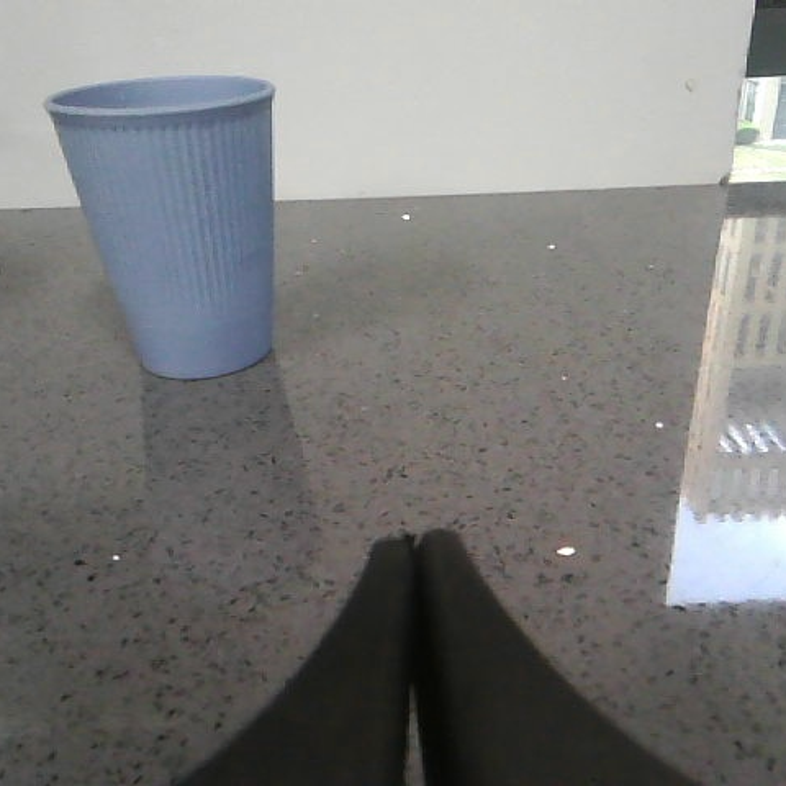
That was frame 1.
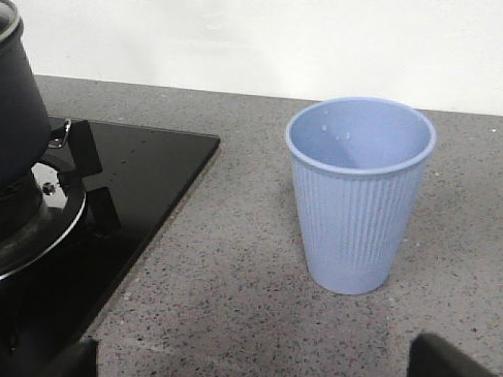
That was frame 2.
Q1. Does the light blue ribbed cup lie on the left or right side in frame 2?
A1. right

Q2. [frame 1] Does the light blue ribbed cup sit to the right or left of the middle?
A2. left

